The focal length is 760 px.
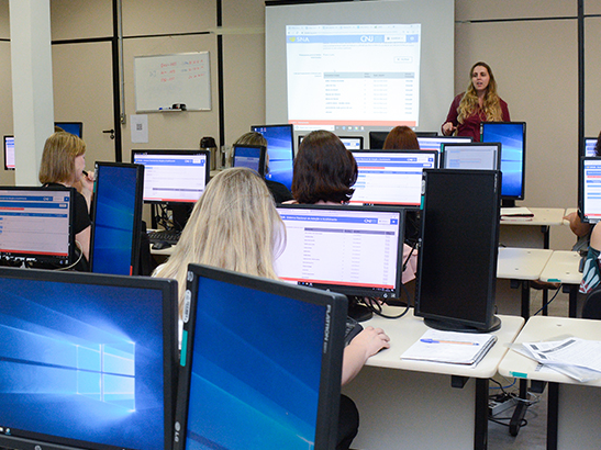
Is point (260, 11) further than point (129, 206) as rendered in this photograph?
Yes

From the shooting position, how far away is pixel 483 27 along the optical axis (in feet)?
25.5

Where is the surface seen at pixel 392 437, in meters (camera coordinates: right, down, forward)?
(0.34, 0.78, 2.91)

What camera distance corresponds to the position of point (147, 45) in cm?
901

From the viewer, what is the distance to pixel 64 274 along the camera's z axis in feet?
4.49

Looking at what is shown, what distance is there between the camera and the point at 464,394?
2783 millimetres

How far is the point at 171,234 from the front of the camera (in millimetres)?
4788

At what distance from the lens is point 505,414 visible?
380 centimetres

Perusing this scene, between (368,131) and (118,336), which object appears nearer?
(118,336)

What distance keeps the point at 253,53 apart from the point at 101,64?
2.04 meters

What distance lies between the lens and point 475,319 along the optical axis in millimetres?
2681

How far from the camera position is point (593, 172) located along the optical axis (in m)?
4.25

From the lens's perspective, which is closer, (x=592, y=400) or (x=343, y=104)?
(x=592, y=400)

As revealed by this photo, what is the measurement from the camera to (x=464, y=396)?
2786mm

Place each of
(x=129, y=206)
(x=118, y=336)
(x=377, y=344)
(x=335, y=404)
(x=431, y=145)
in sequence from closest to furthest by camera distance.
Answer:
1. (x=335, y=404)
2. (x=118, y=336)
3. (x=377, y=344)
4. (x=129, y=206)
5. (x=431, y=145)

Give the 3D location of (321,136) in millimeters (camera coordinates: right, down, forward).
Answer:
(84, -363, 3108)

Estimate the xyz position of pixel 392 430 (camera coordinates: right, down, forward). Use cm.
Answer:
(34, 76, 290)

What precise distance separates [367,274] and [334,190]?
491 millimetres

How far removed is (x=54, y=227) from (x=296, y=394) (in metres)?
2.71

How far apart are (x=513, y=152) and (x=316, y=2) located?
3567 mm

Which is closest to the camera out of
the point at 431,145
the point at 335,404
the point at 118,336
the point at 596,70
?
the point at 335,404

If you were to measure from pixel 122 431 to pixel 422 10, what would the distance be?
7.08m

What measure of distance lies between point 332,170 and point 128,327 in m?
1.80
